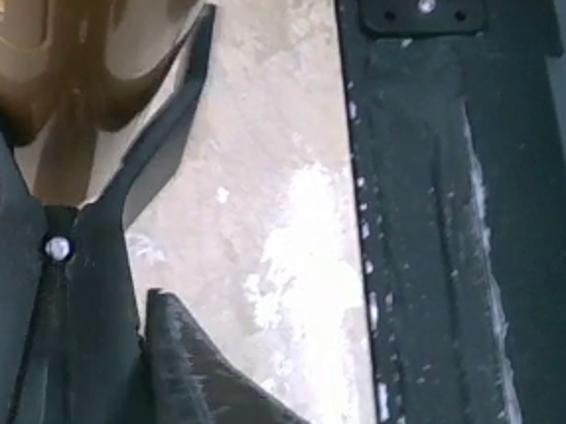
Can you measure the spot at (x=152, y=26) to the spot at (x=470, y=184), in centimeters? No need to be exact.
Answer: Approximately 41 cm
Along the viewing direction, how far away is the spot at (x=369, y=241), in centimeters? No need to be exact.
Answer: Approximately 47 cm
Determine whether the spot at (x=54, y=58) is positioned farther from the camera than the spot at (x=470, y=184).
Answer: Nope
